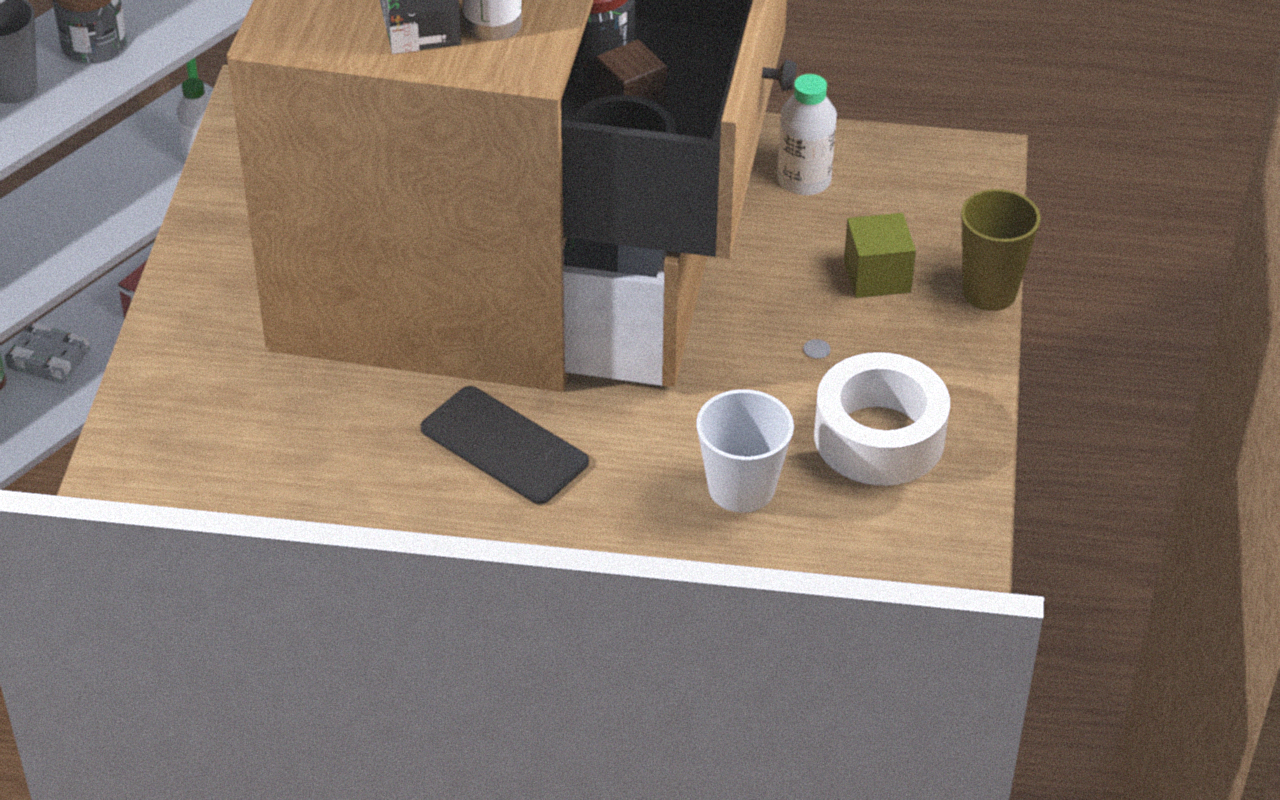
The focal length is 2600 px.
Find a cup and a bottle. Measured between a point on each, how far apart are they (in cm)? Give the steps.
Cup: at (996, 246), depth ≈ 232.9 cm
Bottle: at (806, 138), depth ≈ 246.1 cm
Offset in the image plane ≈ 19.6 cm
Depth offset = 246.1 - 232.9 = 13.2 cm
Distance = √(offset in the image plane² + depth offset²) = √(19.6² + 13.2²) = 23.6 cm
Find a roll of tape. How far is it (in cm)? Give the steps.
Pixel: (879, 447)
Opposite edges: (816, 410), (946, 427)
Apparent span = √((946 - 816)² + (427 - 410)²) = 131 px
Actual span ≈ 11.2 cm
Depth = focal length · actual span / apparent span = 2600 · 11.2 / 131 = 222.3 cm
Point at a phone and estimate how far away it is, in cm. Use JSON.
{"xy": [505, 444], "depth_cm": 226.5}
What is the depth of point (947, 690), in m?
2.01
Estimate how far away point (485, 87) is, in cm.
209.3
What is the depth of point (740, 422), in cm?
223.1
